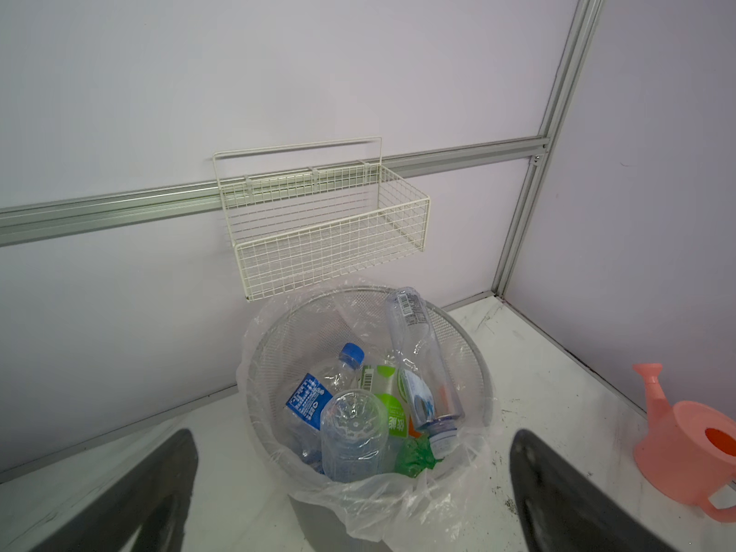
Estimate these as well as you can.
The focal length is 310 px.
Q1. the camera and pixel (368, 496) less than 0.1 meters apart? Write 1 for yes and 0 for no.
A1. 0

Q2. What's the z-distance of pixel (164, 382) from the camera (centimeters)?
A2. 57.9 centimeters

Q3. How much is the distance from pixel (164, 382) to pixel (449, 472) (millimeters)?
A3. 560 millimeters

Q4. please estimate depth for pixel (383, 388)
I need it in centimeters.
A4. 38.5 centimeters

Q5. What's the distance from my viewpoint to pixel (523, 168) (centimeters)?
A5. 75.6 centimeters

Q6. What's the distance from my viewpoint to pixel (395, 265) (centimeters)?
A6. 71.6 centimeters

